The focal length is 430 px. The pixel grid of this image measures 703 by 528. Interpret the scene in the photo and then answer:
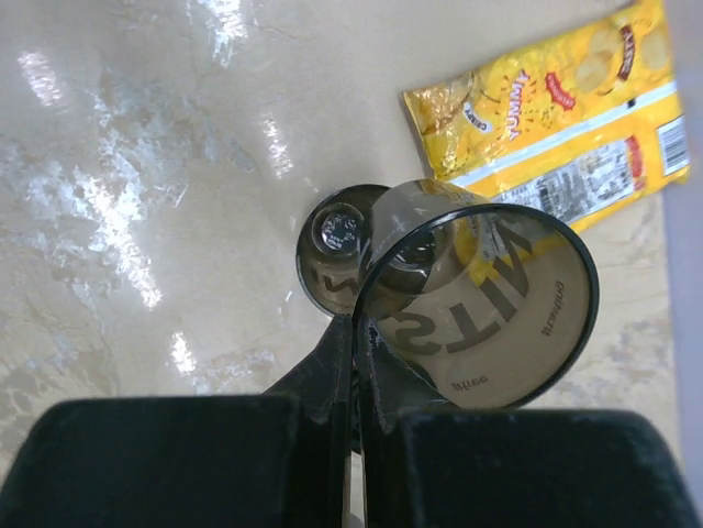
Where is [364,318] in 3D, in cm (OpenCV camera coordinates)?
(0.1, 1.5, 13.5)

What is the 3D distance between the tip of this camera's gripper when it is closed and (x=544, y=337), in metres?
0.078

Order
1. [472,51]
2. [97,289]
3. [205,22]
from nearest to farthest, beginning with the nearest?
[205,22] → [97,289] → [472,51]

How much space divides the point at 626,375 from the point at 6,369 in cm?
59.0

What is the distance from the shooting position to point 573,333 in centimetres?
15.9

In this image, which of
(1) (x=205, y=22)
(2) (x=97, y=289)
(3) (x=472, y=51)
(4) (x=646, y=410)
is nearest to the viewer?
(1) (x=205, y=22)

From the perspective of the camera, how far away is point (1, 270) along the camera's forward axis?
0.306 meters

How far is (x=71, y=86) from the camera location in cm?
28.8

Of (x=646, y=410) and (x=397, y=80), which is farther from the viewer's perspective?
(x=646, y=410)

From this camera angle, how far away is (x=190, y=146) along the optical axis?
12.39 inches

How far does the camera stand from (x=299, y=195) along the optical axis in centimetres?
34.3

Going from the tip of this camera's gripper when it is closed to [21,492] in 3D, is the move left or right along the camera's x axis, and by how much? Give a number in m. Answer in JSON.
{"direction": "left", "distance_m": 0.022}

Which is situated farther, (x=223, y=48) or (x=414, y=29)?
(x=414, y=29)

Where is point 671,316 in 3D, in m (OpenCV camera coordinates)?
(0.345, 0.050, 0.473)

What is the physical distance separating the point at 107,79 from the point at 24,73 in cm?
4.8

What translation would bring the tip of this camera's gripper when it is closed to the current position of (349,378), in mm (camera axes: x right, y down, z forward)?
(-1, 5, -59)

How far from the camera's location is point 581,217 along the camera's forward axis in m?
0.374

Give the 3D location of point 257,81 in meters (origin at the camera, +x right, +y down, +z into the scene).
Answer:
(-0.075, -0.138, 0.314)

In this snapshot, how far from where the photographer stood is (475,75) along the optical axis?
12.90 inches

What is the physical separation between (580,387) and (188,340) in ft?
1.326

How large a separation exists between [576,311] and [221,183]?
0.263 metres

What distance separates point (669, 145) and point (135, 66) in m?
0.430

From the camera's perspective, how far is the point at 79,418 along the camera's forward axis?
33 millimetres

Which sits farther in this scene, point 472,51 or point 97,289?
point 472,51

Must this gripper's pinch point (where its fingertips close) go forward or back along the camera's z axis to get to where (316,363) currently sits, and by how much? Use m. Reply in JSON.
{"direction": "back", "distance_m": 0.052}

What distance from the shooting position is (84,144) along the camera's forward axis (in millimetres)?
298

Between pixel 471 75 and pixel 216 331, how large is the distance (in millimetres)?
286
